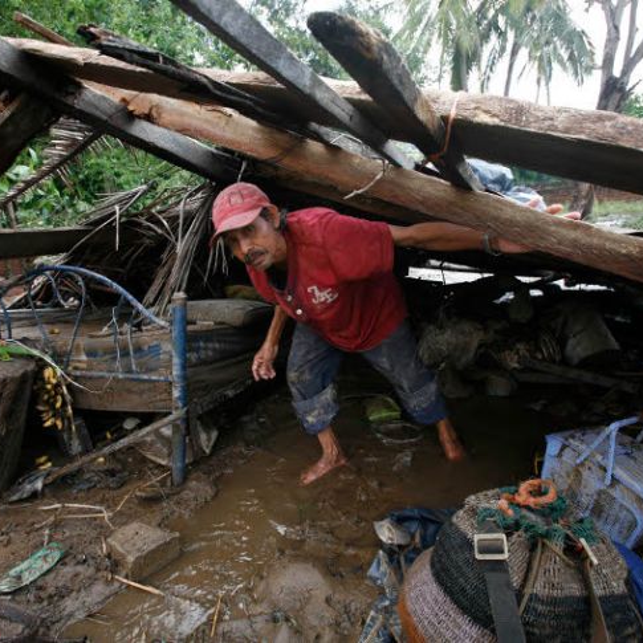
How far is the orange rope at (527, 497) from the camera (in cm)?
191.1
